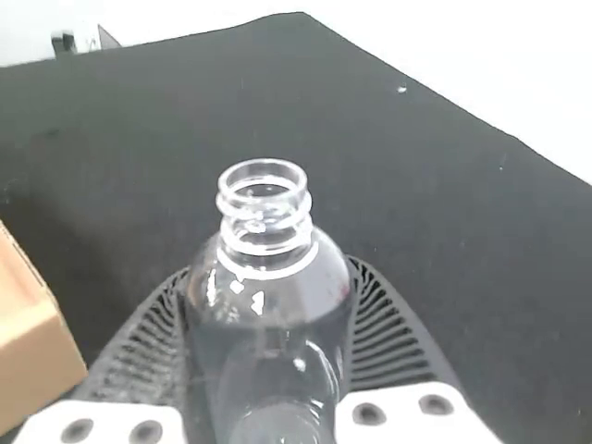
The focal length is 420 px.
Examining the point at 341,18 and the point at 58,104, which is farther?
the point at 341,18

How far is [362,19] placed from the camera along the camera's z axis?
485mm

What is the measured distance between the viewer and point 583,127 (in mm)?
360

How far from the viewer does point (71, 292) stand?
217 mm

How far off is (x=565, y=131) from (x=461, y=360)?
0.262 meters

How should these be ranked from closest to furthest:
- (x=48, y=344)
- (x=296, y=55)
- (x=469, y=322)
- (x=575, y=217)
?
(x=48, y=344)
(x=469, y=322)
(x=575, y=217)
(x=296, y=55)

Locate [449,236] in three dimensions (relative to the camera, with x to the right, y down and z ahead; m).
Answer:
(0.105, 0.012, 0.279)

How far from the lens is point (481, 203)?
1.007ft

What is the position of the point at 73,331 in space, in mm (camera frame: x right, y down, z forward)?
(-104, 55, 203)

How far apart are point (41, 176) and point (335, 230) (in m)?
0.192

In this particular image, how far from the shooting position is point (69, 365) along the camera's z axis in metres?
0.167

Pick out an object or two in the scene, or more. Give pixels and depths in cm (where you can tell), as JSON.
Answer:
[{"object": "cardboard box", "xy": [28, 323], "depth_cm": 14.4}, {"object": "capless clear bottle", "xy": [268, 287]}]

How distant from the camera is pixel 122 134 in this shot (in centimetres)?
30.9

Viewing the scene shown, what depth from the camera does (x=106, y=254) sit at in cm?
23.5

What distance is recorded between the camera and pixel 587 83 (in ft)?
1.147

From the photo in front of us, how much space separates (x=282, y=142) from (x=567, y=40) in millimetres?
254

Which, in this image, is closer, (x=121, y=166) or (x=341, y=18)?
(x=121, y=166)

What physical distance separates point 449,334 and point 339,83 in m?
0.269
